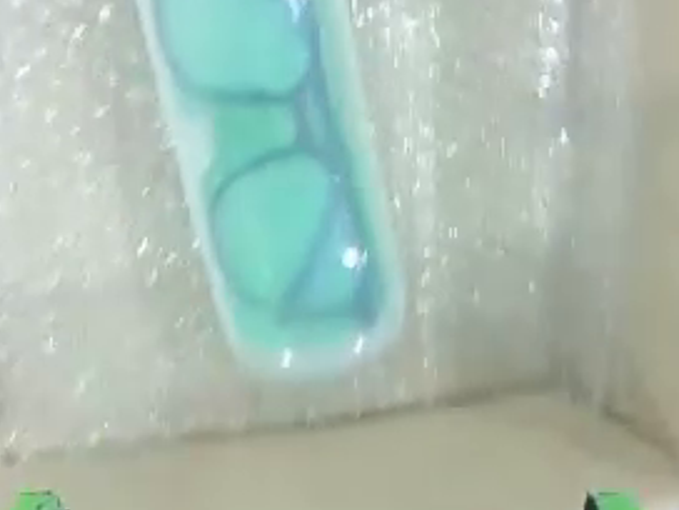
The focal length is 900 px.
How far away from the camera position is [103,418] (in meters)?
0.312

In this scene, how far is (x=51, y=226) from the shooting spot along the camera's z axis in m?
0.290

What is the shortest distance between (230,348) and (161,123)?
82 mm

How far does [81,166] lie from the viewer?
28.7 cm

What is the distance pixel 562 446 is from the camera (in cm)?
30.0

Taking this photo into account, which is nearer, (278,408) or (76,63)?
(76,63)

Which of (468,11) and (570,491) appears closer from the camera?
(570,491)

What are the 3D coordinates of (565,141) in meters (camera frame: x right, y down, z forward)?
(0.080, -0.041, 0.313)

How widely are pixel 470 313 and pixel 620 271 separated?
0.192 ft

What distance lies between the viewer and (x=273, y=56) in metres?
0.269

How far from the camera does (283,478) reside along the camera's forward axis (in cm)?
29.3

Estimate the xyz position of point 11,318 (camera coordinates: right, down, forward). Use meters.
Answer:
(-0.112, 0.021, 0.295)

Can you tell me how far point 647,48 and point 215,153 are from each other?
0.468 ft

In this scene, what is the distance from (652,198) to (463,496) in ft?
0.378

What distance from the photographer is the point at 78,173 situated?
28.7 centimetres

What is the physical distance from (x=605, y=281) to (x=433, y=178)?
0.072 metres

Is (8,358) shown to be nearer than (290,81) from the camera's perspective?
No

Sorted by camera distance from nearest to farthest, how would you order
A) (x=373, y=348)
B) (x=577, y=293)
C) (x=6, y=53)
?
(x=6, y=53) < (x=373, y=348) < (x=577, y=293)

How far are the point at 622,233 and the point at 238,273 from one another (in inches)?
5.20

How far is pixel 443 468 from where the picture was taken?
29.3cm

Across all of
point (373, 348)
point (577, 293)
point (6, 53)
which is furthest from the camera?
point (577, 293)

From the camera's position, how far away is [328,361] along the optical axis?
0.301 meters

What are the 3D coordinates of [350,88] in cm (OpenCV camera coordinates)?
(0.3, -5.2, 28.0)
